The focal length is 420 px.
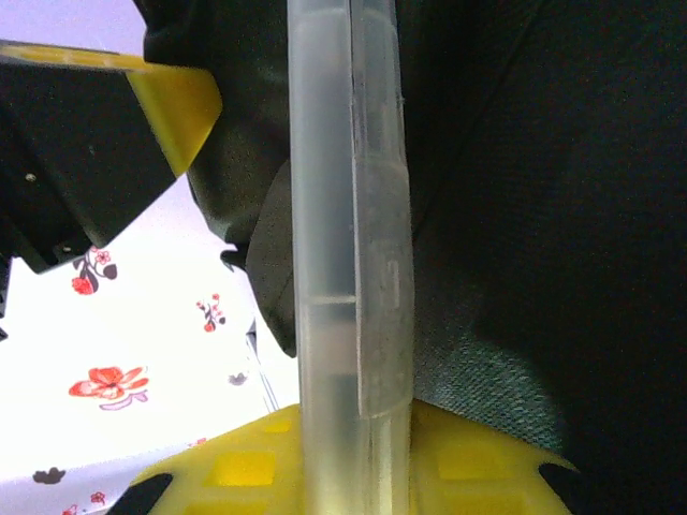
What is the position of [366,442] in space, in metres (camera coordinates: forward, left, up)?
(0.060, -0.003, -0.027)

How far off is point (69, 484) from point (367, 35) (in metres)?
0.845

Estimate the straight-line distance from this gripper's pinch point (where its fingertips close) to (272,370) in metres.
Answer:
0.476

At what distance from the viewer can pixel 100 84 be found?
0.389 feet

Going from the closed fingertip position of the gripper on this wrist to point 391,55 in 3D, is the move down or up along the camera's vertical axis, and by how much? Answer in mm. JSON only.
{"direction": "up", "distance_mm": 69}

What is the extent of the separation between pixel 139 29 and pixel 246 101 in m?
0.493

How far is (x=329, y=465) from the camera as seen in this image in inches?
2.37

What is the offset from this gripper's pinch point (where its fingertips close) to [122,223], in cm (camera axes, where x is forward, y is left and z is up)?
(4.7, 7.7, 4.8)

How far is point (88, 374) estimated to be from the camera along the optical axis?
0.629 metres

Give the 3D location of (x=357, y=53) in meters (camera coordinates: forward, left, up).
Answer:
(0.063, -0.002, 0.031)

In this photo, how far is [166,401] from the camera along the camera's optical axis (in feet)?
2.283

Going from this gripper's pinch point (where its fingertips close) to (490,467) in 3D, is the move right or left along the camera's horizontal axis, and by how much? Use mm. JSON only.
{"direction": "right", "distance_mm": 20}

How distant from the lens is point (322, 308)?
0.200 ft

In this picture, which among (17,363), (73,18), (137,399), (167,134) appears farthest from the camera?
(137,399)

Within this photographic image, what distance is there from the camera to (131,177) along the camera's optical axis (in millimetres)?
134

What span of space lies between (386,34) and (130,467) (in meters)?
0.827

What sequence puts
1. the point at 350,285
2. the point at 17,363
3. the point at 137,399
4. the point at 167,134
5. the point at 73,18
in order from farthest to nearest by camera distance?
the point at 137,399 > the point at 17,363 > the point at 73,18 > the point at 167,134 > the point at 350,285

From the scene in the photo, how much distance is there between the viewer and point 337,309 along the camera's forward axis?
2.39 inches

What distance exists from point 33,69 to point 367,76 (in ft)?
0.327

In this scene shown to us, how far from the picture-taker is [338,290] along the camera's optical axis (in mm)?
61

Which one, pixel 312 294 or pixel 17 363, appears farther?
pixel 17 363

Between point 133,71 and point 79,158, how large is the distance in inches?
1.20

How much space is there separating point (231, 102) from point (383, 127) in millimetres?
111

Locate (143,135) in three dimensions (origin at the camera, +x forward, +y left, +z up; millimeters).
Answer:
(131, 64, 39)

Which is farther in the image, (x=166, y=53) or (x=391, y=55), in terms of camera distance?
(x=166, y=53)

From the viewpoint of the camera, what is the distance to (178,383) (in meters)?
0.694

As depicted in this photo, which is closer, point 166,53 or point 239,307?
point 166,53
